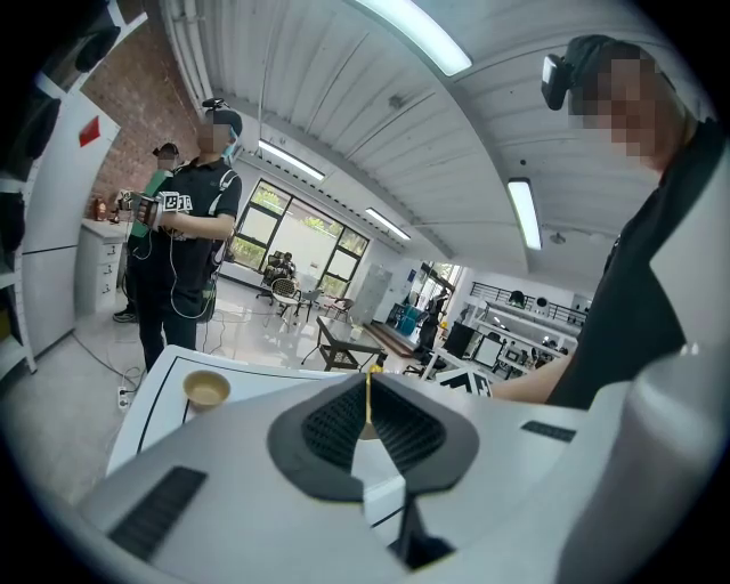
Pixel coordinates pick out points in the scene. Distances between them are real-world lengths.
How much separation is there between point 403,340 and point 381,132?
13.559 feet

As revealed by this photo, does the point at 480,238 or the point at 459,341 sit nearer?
the point at 459,341

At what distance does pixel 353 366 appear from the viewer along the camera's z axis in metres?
1.780

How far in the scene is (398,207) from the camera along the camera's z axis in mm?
2982

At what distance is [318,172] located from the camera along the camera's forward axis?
234.2 centimetres

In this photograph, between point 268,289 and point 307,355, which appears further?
point 268,289

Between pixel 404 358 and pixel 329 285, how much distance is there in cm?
260.8

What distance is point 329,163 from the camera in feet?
7.393

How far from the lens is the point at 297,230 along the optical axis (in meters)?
3.885

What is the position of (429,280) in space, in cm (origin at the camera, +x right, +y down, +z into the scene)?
(186.9, -29.1, 494.8)

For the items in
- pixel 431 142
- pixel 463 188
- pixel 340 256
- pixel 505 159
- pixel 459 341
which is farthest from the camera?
pixel 340 256

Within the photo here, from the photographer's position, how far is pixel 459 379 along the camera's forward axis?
22.1cm

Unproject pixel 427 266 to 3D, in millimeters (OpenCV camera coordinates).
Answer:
(1768, -687, 4849)

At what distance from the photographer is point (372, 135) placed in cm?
166.9

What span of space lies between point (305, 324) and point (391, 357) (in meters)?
1.855

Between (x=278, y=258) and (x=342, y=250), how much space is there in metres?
1.683

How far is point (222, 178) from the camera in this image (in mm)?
599
